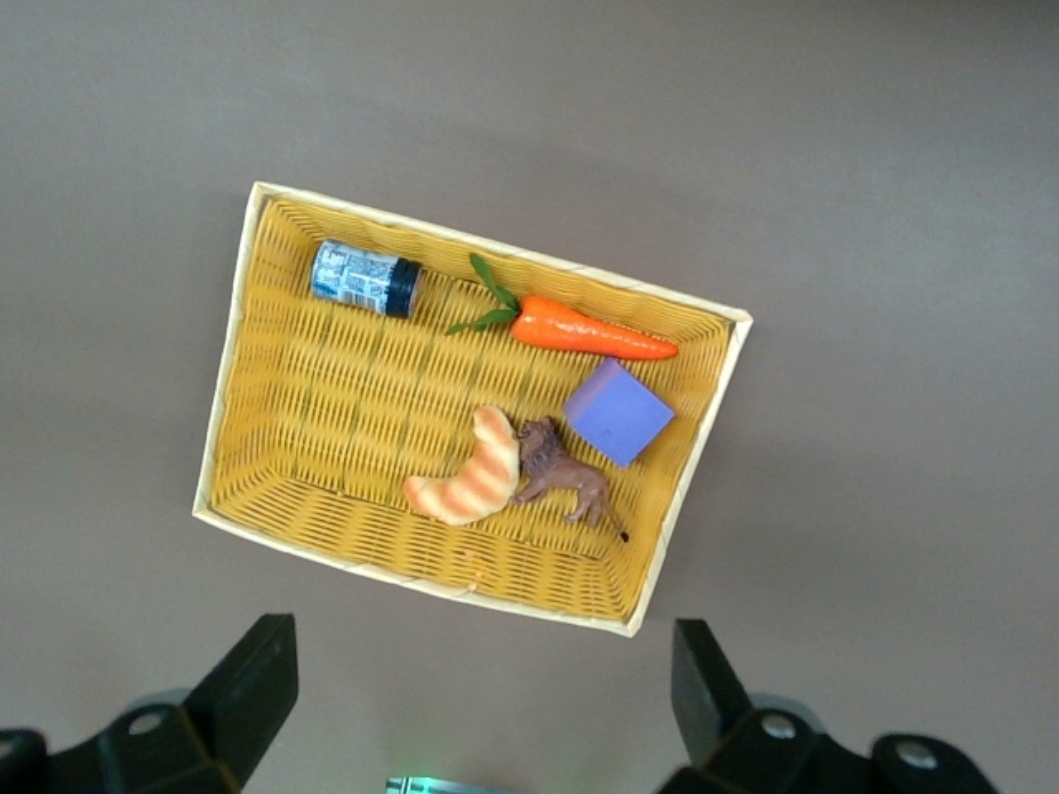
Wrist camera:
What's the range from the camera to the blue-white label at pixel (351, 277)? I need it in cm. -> Approximately 49.1 centimetres
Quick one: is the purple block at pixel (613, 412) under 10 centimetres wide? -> Yep
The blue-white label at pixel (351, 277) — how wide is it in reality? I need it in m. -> Approximately 0.042 metres
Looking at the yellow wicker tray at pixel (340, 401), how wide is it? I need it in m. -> Approximately 0.378 metres
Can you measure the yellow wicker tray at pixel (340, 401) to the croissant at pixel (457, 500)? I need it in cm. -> Approximately 13.6 centimetres
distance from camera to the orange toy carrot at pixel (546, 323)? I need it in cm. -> Approximately 51.6 centimetres
